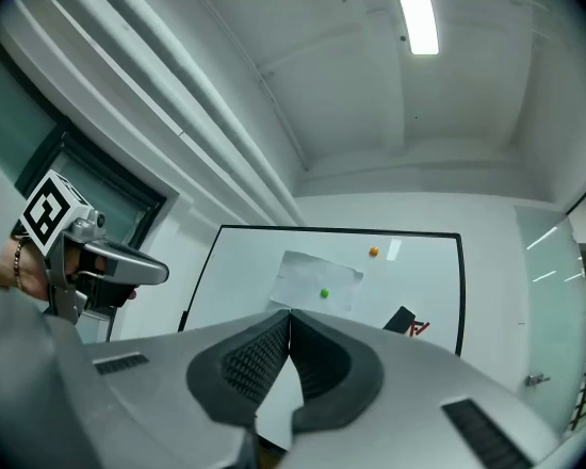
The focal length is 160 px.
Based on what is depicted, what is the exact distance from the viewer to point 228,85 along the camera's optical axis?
0.99 m

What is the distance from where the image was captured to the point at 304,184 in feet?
6.74

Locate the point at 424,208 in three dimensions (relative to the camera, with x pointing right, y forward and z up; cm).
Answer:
(120.9, 123.7, 22.6)

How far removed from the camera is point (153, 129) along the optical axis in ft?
2.15

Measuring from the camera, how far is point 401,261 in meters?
0.49

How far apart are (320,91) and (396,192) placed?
1.32 meters

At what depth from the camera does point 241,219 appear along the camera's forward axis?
1.34 m

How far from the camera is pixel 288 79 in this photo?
125.0cm

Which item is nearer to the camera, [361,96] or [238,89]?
[238,89]

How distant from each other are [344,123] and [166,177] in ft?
6.11

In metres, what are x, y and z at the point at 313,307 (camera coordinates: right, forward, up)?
(0.075, 0.549, -0.261)

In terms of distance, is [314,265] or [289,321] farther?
[314,265]

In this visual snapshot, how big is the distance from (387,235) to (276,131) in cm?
164.4

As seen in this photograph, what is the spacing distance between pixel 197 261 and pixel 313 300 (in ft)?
2.78

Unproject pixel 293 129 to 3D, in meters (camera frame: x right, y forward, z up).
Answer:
(0.014, 1.814, 1.333)

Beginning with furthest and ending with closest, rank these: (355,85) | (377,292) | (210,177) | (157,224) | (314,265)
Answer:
(355,85), (210,177), (157,224), (314,265), (377,292)

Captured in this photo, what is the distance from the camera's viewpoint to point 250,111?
1255 mm

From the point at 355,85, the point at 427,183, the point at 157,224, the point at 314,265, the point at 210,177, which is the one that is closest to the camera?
the point at 314,265

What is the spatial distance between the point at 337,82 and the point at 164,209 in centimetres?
190.7

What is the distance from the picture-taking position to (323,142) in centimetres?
191.3

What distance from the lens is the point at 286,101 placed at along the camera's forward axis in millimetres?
1483

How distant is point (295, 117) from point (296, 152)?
1.466 feet

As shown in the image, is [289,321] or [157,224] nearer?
[289,321]
